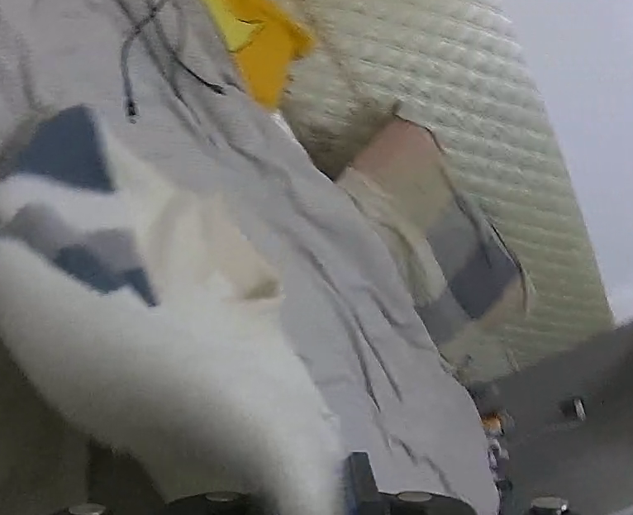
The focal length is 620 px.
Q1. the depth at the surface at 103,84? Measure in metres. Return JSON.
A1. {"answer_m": 0.658}

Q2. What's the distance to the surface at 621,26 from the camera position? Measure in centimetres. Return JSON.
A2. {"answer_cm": 134.1}

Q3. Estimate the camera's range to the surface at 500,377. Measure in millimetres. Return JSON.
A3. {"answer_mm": 1999}

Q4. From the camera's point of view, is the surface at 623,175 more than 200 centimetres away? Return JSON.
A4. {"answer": false}

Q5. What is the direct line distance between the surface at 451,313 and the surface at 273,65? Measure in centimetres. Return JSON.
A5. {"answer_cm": 79.5}

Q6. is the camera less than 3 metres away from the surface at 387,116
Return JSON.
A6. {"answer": true}

